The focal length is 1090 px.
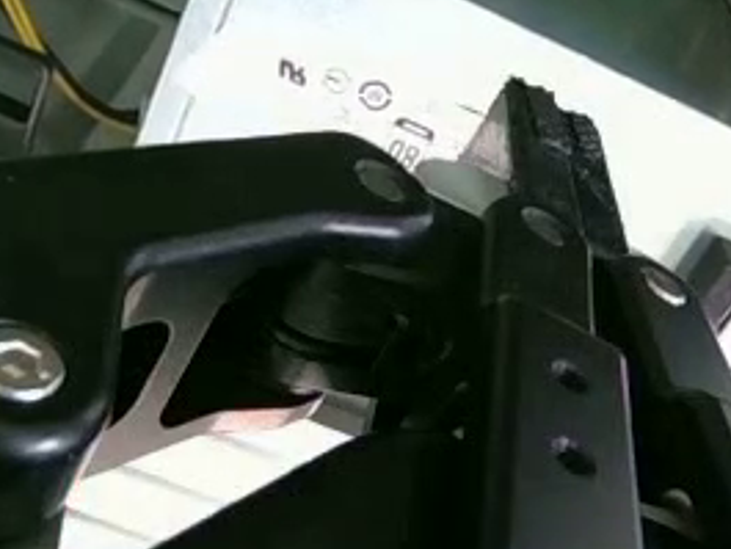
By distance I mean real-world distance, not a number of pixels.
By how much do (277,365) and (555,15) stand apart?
13.8 cm

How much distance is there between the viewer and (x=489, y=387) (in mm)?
90

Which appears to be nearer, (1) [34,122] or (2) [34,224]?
(2) [34,224]

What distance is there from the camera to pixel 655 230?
23.2cm

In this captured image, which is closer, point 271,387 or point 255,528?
point 255,528

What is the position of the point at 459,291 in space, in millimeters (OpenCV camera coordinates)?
(10, 2, 115)

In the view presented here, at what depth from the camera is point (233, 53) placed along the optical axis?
220 millimetres

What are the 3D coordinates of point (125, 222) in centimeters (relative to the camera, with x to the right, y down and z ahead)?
(-2.0, -0.4, 9.3)

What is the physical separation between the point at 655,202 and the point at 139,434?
0.154m

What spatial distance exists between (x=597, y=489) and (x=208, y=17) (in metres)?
0.158

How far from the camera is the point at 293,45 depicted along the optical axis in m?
0.217

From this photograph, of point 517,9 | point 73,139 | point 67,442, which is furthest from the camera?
point 73,139

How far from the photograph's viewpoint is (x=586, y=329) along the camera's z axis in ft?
0.345

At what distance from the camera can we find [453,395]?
0.339 ft

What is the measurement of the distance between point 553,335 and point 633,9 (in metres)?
0.176

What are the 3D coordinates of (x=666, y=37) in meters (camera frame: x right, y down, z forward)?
(0.069, -0.055, 0.245)

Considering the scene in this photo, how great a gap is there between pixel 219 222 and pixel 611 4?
17.6 centimetres

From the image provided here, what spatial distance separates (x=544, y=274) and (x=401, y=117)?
0.117m

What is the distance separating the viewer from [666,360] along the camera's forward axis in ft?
0.355

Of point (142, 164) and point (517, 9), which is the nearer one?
point (142, 164)

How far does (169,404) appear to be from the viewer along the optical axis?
0.352 ft

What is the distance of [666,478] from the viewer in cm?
10.0

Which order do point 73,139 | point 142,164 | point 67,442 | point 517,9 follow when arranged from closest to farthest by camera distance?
point 67,442
point 142,164
point 517,9
point 73,139
